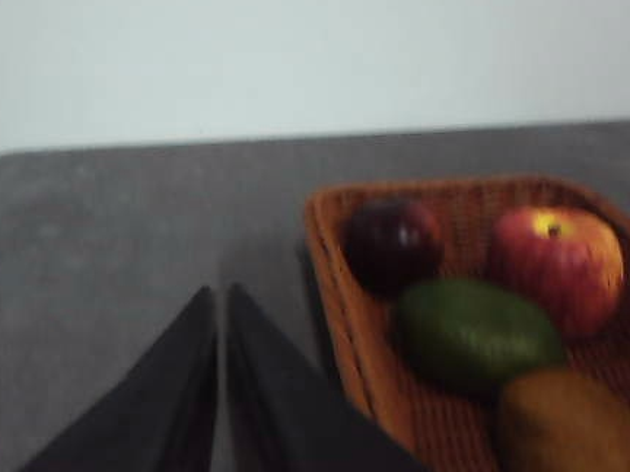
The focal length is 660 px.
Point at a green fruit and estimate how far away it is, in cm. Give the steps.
Position in the image: (473, 332)
Edge pixels: (408, 366), (531, 302)
Size in the image = √((531 - 408)² + (366 - 302)²) = 139 px
Physical size ≈ 7.1 cm
Distance = focal length × physical size / size in the image = 660 × 7.1 / 139 = 33.7 cm
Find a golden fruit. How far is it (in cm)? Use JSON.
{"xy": [570, 430], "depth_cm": 25.9}
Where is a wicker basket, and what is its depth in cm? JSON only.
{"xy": [358, 335], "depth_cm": 31.4}
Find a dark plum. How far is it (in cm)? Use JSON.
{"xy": [394, 242], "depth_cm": 40.6}
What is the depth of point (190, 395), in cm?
8.8
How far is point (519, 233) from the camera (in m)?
0.371
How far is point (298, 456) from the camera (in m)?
0.071
